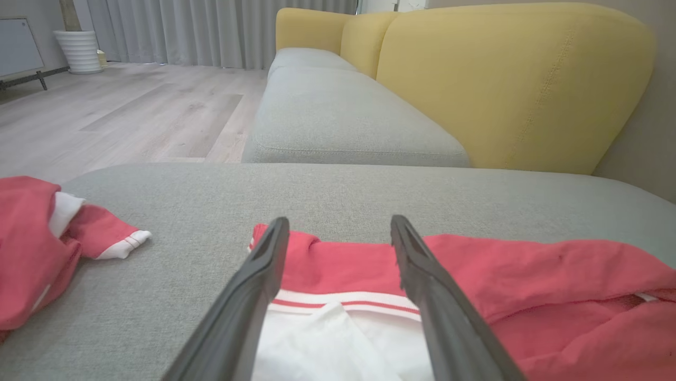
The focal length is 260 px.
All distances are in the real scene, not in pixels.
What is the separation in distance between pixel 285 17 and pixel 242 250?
278.4cm

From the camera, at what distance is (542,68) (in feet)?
1.699

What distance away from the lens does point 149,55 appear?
9.942ft

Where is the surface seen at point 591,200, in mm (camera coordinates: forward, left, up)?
(392, -400, 3)

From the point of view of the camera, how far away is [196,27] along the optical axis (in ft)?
9.744

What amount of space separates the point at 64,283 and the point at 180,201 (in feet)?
0.424

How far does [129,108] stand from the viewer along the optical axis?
1644mm

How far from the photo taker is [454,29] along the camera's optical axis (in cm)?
80.4

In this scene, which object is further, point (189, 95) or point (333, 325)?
point (189, 95)

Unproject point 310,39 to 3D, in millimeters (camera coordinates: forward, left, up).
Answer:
(2452, 262, 1556)

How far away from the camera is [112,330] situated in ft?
0.555

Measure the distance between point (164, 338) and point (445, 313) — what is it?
18.9 centimetres

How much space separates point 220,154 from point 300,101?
66.9 centimetres

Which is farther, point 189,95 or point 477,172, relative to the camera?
point 189,95

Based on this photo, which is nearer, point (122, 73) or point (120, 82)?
point (120, 82)

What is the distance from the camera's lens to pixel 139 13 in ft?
9.174

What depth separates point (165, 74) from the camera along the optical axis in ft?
8.640

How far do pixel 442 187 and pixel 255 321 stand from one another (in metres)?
0.354

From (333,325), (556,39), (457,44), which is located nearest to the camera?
(333,325)

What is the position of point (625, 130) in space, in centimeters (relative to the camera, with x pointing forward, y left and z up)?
(60.3, -71.5, 17.7)

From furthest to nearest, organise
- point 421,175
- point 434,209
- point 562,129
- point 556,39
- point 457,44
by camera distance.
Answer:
1. point 457,44
2. point 562,129
3. point 556,39
4. point 421,175
5. point 434,209

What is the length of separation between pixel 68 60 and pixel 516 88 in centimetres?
363.3

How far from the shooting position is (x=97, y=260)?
21.4 centimetres
